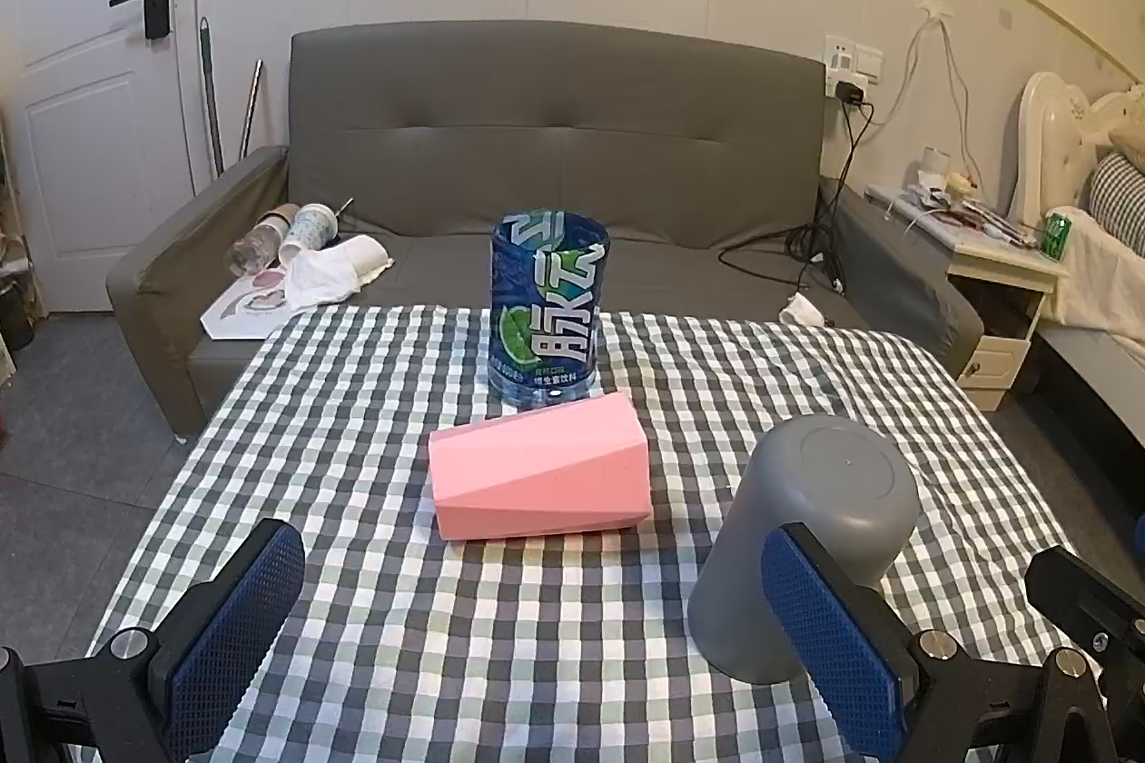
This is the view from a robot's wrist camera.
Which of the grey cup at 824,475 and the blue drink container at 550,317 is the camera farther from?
The blue drink container.
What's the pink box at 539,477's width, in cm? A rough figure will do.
6 cm.
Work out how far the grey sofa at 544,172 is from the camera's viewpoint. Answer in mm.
1085 mm.
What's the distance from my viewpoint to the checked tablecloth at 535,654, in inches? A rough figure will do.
8 in.
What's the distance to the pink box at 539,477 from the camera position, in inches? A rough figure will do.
9 in.
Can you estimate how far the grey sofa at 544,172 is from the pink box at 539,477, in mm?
954 mm.
